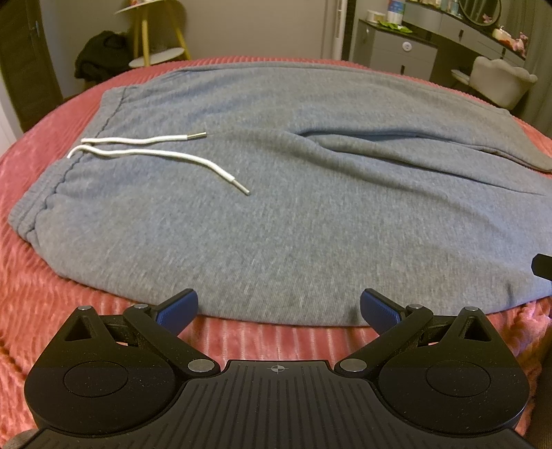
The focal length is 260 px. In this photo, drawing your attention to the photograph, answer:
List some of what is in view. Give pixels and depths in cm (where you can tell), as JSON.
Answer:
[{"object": "red bedspread", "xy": [41, 310]}, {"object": "white drawstring", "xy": [155, 152], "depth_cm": 24.7}]

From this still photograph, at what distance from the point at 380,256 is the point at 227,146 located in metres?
0.18

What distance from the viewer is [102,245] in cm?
18.3

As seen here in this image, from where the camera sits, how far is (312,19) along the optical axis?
4.207 ft

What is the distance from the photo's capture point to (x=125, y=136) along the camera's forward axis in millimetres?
272

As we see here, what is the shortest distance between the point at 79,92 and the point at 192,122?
208.0cm

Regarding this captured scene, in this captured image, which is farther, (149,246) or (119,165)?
(119,165)

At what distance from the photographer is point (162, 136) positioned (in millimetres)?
262

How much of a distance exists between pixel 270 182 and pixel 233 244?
2.74 inches

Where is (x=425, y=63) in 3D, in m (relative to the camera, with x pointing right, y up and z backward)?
(0.855, 0.958, -1.094)

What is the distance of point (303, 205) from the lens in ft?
0.69

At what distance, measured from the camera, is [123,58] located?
116.0 cm

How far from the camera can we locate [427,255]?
0.18m

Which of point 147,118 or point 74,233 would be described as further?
point 147,118

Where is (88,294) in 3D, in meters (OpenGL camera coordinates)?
(-0.151, -0.053, -0.161)

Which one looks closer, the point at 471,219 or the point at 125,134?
the point at 471,219

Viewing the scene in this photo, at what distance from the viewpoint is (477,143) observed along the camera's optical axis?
27.6cm

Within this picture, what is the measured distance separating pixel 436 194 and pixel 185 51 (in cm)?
179.3
